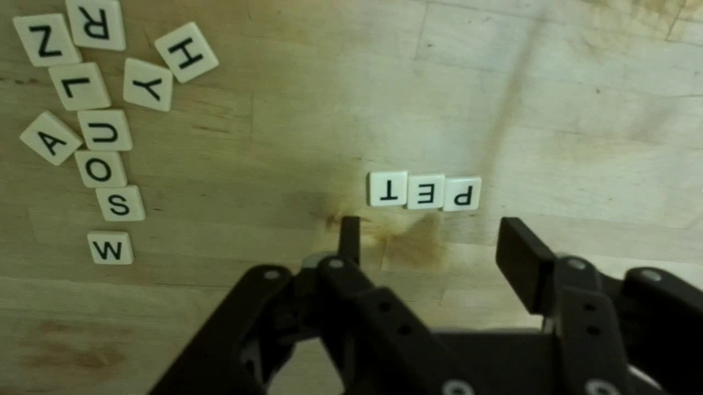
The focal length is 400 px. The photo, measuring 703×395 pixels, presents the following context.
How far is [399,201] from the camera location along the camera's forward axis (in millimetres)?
207

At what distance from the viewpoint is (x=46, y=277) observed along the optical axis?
8.64 inches

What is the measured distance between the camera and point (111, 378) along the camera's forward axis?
10.25 inches

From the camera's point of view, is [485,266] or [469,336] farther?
[485,266]

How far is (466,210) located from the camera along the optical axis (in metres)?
0.215

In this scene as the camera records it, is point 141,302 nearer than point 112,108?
No

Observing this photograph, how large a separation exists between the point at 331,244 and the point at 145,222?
96 mm

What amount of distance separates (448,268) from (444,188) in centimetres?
5.4

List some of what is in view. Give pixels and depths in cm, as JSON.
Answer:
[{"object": "pale wooden tabletop", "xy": [565, 148], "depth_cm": 20.1}]

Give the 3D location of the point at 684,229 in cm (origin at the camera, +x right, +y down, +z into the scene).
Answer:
(18.7, 1.7, 22.9)

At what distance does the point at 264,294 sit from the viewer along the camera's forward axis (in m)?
0.106

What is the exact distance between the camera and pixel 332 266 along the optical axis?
12.1 centimetres

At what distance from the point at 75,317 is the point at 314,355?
0.142m

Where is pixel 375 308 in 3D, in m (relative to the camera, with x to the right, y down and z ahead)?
(0.005, 0.026, 0.094)

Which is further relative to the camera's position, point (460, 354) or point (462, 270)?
point (462, 270)

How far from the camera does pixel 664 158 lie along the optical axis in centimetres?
20.7

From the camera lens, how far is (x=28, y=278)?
0.719 ft

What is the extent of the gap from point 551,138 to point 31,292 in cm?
28.8
